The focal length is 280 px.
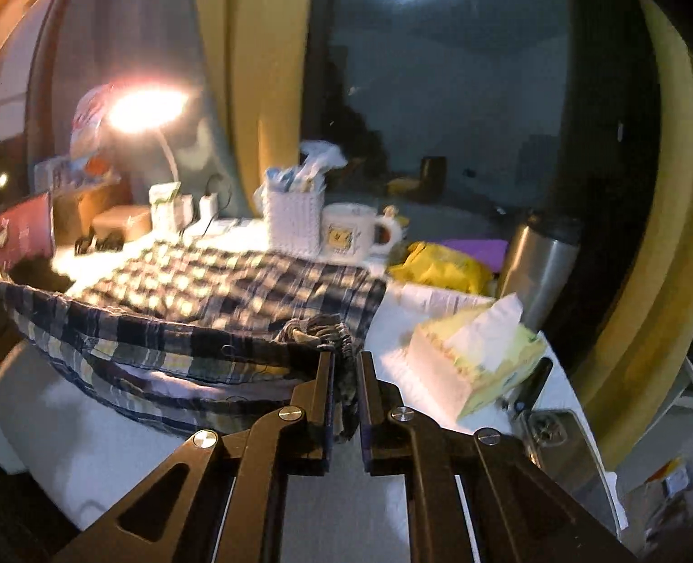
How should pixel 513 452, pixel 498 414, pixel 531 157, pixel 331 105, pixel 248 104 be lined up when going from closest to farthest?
pixel 513 452, pixel 498 414, pixel 248 104, pixel 331 105, pixel 531 157

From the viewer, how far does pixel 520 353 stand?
22.3 cm

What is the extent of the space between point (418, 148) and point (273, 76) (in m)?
0.411

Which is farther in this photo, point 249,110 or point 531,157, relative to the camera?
point 531,157

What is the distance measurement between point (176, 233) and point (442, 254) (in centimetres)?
55.2

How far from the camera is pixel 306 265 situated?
1.343 feet

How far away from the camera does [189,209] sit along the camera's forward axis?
57.0 centimetres

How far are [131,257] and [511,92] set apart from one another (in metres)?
1.053

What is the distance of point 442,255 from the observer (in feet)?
1.240

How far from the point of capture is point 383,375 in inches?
10.74

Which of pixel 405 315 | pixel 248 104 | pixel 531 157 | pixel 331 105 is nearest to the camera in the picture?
pixel 405 315

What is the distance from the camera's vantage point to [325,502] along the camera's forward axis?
155 mm

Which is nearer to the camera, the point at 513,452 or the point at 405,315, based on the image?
the point at 513,452

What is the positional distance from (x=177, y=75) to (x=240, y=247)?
0.398 m

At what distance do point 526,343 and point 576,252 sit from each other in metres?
0.115

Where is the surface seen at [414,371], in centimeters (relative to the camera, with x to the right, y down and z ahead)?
(7.2, 9.4, 27.3)

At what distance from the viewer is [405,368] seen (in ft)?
0.917

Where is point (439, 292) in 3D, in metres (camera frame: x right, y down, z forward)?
(0.119, 0.014, 0.343)

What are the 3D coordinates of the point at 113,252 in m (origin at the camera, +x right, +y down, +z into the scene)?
(-0.520, -0.066, 0.453)

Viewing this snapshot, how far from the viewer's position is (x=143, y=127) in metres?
0.429

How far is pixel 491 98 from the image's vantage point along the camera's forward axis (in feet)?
1.876

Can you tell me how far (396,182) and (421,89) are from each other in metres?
0.266
